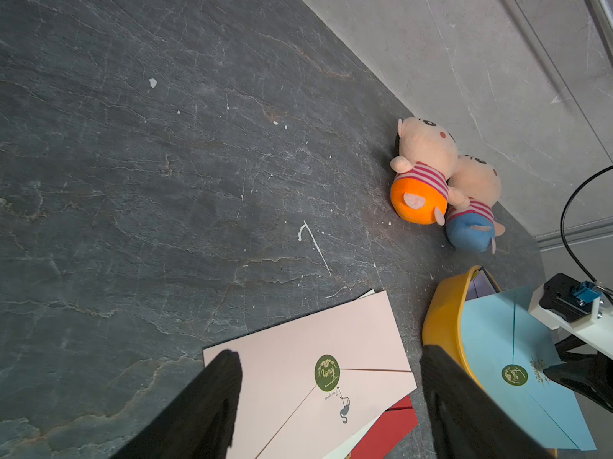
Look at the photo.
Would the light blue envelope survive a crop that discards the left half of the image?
Yes

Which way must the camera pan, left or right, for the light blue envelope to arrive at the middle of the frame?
Right

